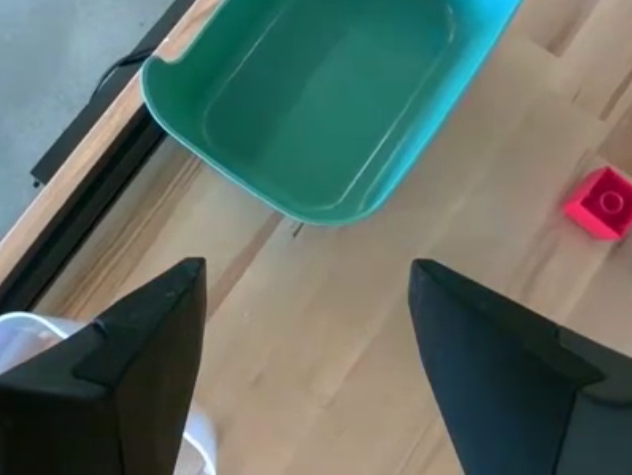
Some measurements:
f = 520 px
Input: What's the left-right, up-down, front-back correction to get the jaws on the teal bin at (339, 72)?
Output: Right by 1.4 inches / up by 0.6 inches / forward by 9.9 inches
